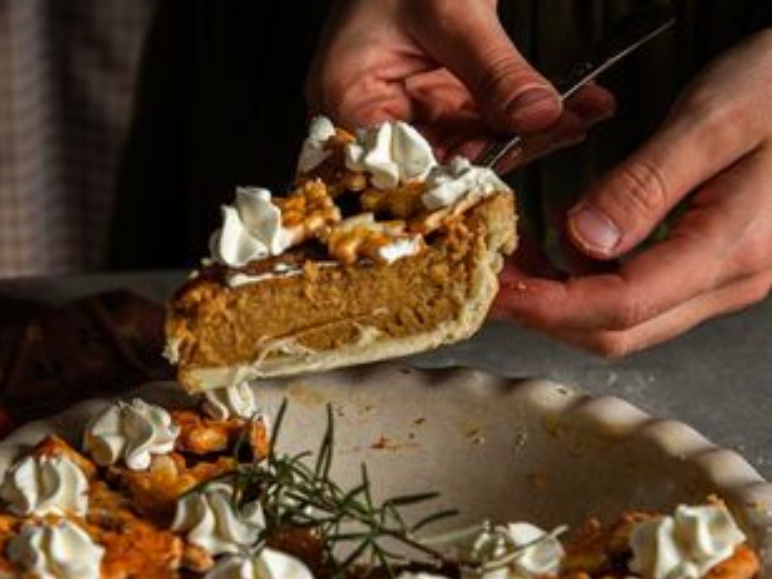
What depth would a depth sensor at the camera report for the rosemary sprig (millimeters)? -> 1051mm.
